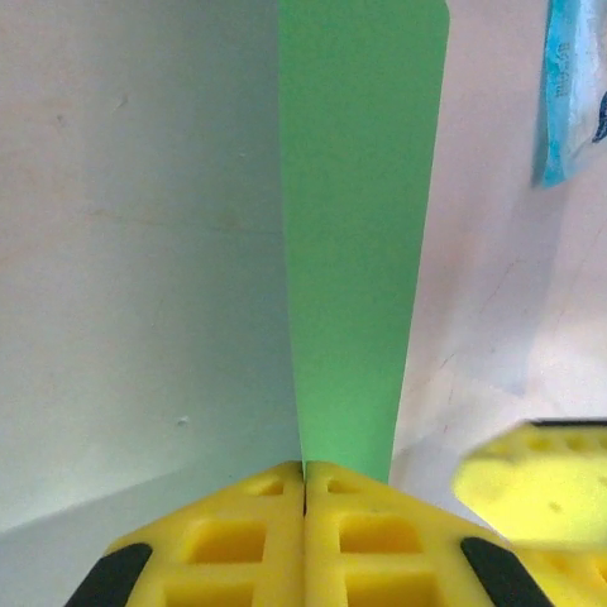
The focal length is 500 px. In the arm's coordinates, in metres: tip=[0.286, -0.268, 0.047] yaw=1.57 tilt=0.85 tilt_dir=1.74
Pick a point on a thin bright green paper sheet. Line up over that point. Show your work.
Thin bright green paper sheet: pixel (361, 60)
Spot straight below the gripper: (204, 428)
Offset right in the image ≈ 0.050 m
Offset up in the image ≈ 0.080 m
Image right, in the arm's axes = (cos(yaw), sin(yaw)) = (cos(1.57), sin(1.57)) = (0.001, 1.000)
Image up, in the arm's axes = (-sin(yaw), cos(yaw)) = (-1.000, 0.001)
Move = offset right · image right + offset up · image up = 0.050 · (0.001, 1.000) + 0.080 · (-1.000, 0.001) = (-0.080, 0.050) m
New position = tip + move = (0.286, -0.268) + (-0.080, 0.050) = (0.206, -0.218) m
Length of the move = √((-0.080)² + 0.050²) = 0.094 m
Already lined up (within 0.02 m)? 0.094 ≥ 0.02, so no
